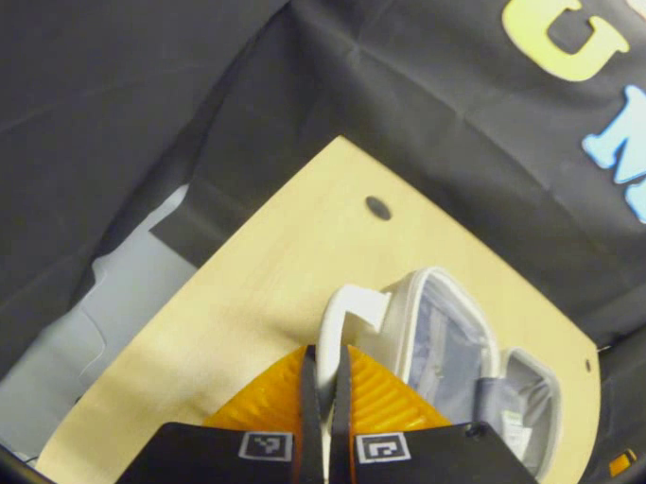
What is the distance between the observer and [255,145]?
3.326 feet

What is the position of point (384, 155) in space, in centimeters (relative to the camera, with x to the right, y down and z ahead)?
(18.6, -29.4, 85.3)

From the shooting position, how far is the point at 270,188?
1108 millimetres

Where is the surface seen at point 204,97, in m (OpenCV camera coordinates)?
(-0.366, -0.492, 0.764)

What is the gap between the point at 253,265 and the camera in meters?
0.350

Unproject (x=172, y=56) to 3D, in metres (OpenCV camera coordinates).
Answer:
(-0.355, -0.478, 0.499)

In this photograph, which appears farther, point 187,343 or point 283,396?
point 187,343

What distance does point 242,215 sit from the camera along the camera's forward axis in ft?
4.008

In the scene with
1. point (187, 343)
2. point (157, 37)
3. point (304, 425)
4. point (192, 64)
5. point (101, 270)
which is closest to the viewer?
point (304, 425)

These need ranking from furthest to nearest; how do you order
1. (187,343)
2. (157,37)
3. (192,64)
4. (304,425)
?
(192,64) > (157,37) > (187,343) > (304,425)

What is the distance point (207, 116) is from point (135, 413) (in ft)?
3.312

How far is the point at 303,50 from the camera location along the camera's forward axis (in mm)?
748

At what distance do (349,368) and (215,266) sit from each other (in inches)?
9.56

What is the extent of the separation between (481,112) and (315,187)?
1.793 ft

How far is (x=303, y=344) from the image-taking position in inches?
12.39

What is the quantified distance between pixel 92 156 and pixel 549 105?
114.6cm

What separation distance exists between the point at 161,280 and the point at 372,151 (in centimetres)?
90.2

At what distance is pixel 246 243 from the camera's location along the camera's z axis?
0.364 meters

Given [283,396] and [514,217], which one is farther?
[514,217]

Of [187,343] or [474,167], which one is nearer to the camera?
[187,343]

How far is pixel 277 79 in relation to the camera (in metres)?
0.833

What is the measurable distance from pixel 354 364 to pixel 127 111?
727 mm

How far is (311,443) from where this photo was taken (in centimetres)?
7.1
